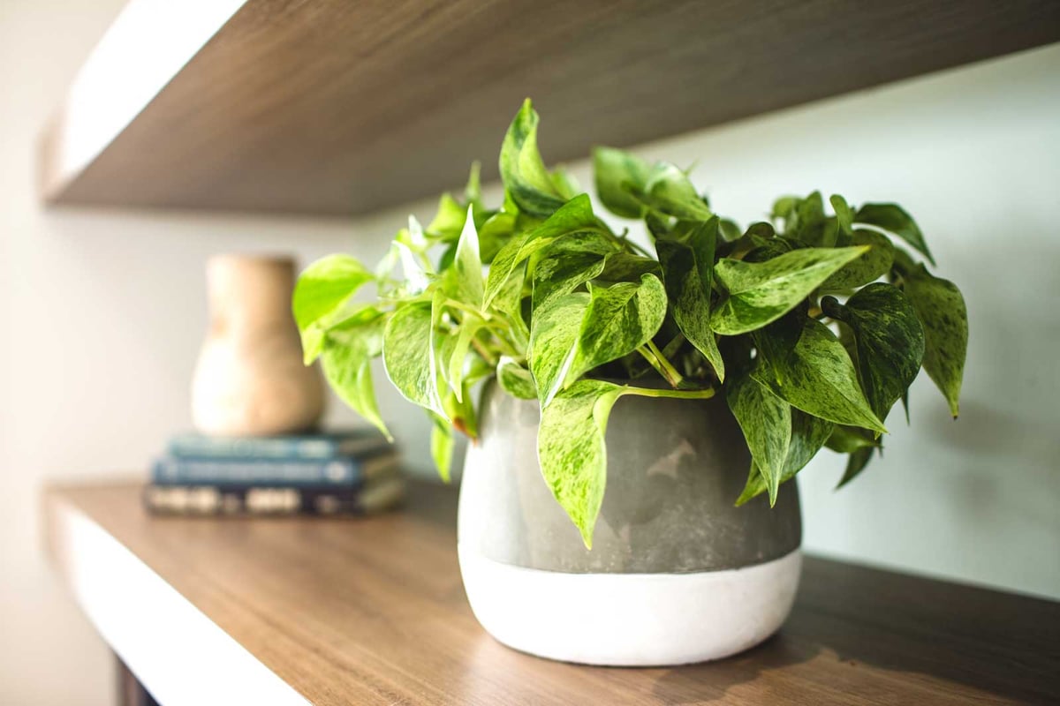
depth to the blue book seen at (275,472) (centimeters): 105.8
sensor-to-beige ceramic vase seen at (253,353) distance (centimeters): 109.3
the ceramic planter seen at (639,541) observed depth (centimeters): 63.2
